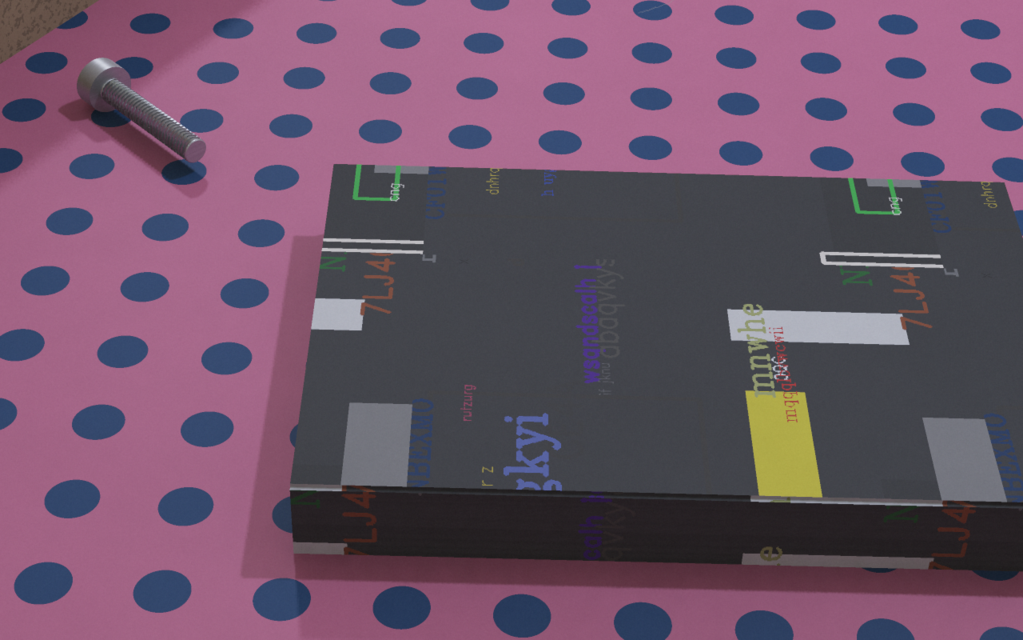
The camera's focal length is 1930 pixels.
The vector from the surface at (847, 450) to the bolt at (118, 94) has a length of twenty-six centimetres.
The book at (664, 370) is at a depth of forty-eight centimetres.
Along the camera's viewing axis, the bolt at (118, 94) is fifty-nine centimetres out.
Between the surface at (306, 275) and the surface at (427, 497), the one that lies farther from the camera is the surface at (306, 275).
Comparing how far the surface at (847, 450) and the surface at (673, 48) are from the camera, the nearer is the surface at (847, 450).
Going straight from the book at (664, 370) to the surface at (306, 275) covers twelve centimetres.
